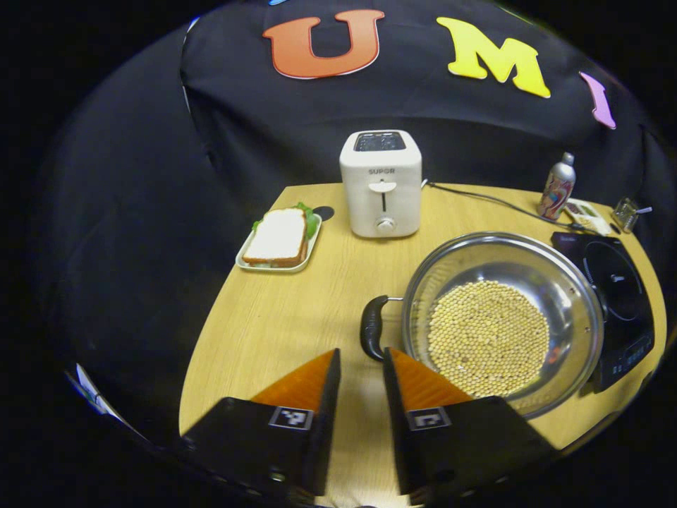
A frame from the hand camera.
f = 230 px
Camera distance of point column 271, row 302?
12.4 in
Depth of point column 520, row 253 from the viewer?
9.2 in
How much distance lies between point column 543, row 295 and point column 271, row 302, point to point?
15.7 in
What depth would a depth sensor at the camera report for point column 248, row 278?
14.0 in
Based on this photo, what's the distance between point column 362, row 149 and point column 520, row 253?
12.1 in
